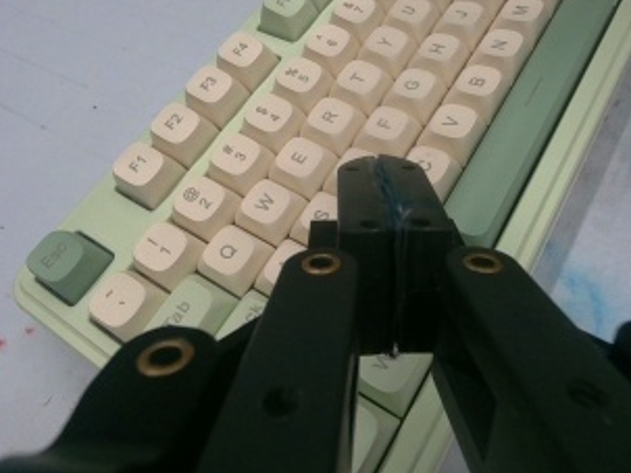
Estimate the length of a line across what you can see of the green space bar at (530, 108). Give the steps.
Real size ≈ 1.7 cm
Endpoints: (507, 95), (554, 122)
Apparent size = √((554 - 507)² + (122 - 95)²) = 54 px
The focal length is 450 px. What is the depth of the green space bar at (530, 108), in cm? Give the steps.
Distance from the camera = focal length · real size / apparent size = 450 · 1.7 / 54 = 14.2 cm
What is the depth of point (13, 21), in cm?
28.4
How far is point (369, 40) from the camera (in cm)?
16.5
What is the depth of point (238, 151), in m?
0.15
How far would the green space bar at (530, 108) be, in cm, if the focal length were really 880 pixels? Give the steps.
Distance from the camera = focal length · real size / apparent size = 880 · 1.7 / 54 = 27.7 cm
